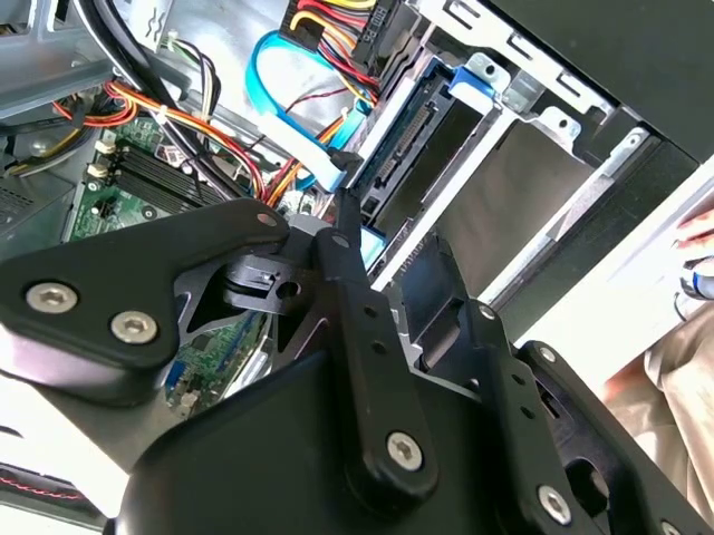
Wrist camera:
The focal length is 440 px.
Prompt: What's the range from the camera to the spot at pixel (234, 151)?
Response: I'd estimate 0.245 metres.

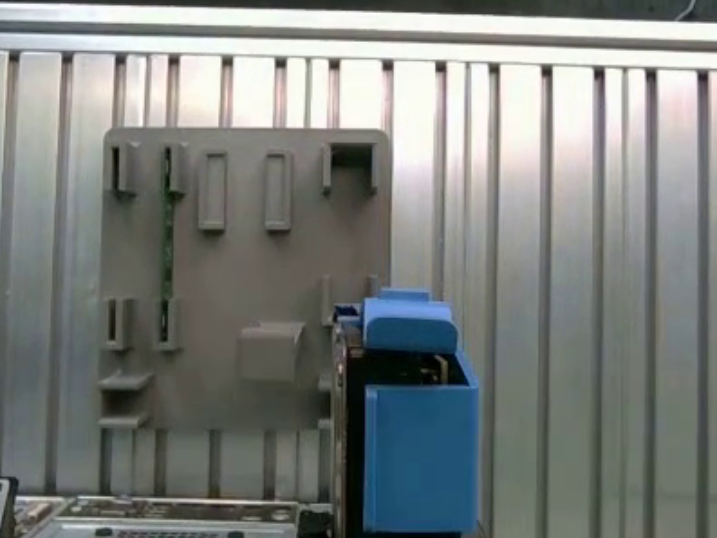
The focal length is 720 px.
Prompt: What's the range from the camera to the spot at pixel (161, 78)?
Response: I'd estimate 0.521 metres.

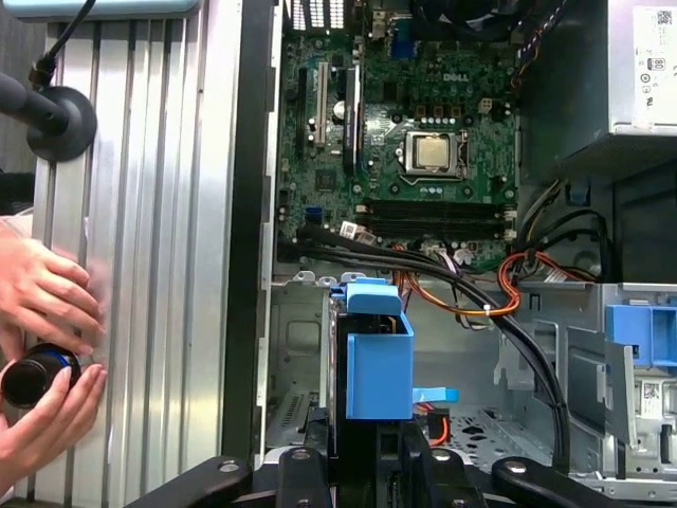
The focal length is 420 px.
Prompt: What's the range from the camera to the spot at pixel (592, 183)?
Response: I'd estimate 0.422 metres.

